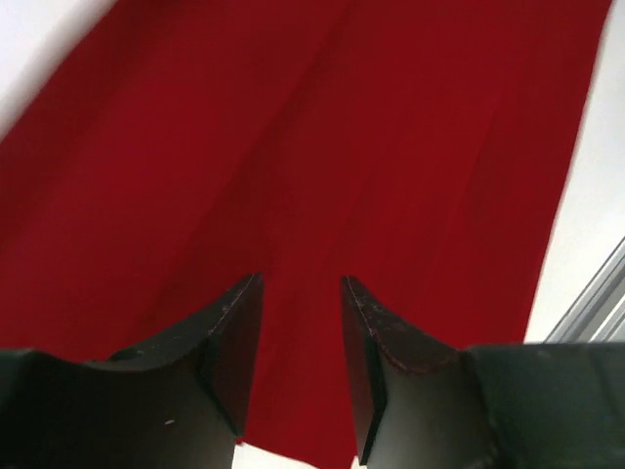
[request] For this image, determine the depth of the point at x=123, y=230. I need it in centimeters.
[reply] The depth is 17.9 centimeters.
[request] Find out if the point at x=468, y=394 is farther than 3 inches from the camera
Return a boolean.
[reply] False
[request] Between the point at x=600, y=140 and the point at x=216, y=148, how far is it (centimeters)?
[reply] 25.8 centimeters
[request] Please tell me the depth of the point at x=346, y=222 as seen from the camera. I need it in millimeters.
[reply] 211 millimeters, roughly.
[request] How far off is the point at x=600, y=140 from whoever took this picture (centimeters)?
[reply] Maybe 25.9 centimeters.
